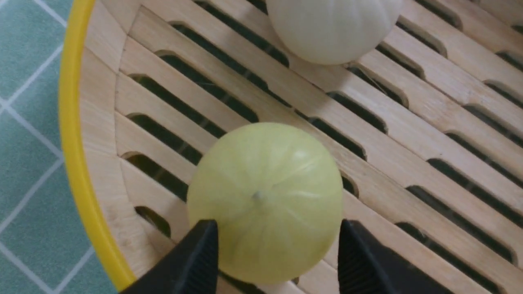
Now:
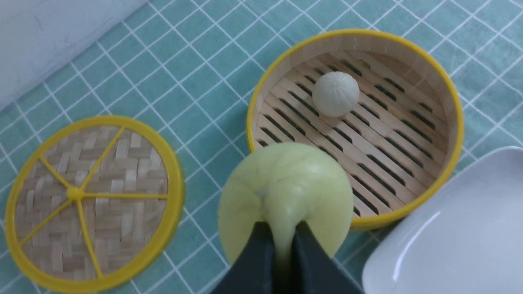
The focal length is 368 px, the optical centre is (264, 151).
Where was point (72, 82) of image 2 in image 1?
out of view
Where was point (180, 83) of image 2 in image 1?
out of view
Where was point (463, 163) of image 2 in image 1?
out of view
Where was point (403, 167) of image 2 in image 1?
[520, 183]
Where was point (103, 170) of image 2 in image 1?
out of view
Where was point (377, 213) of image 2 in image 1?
out of view
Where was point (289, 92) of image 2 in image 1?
[197, 2]
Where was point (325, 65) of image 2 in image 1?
out of view
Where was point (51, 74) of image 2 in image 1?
out of view
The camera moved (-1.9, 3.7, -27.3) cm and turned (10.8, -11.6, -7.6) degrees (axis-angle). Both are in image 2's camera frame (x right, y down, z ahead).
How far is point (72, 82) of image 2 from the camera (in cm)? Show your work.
Match in image 1: out of view, so can't triangulate
Depth by eye: about 53.1 cm
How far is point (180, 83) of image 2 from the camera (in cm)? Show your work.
Match in image 1: out of view, so can't triangulate
Depth by eye: about 50.4 cm
